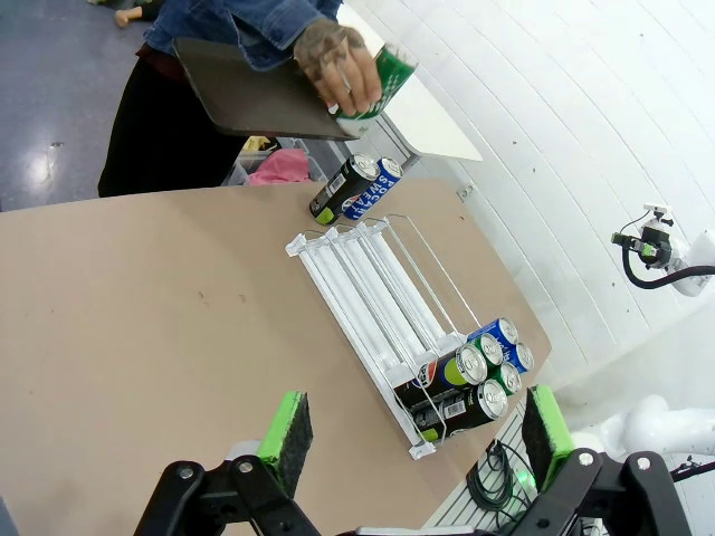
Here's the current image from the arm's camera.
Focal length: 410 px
Question: camera to the point at (560,247) distance pls
(in feet) Leave out the unit.
Answer: 6.1

Question: How far away from the viewer does the point at (610,317) sit, in feet? Leave out the unit.
Answer: 5.7

Question: Please report the distance between the lens and the point at (19,143). (in feet) Leave out the unit.
Answer: 4.0

